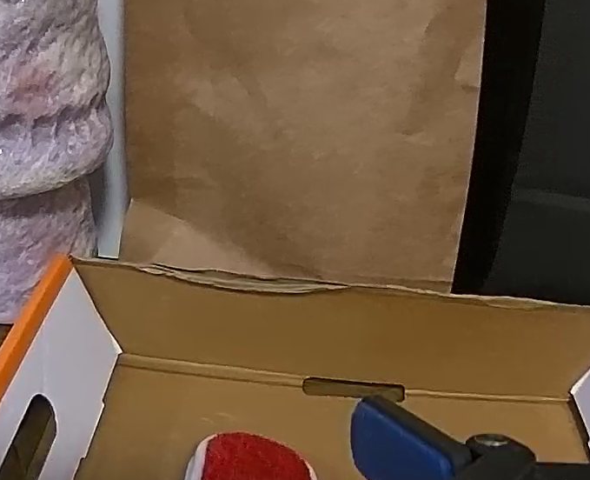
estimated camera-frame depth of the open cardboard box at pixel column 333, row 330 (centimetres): 34.1
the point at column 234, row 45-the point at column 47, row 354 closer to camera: point at column 47, row 354
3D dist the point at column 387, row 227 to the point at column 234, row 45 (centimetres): 13.0
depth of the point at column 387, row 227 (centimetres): 36.0
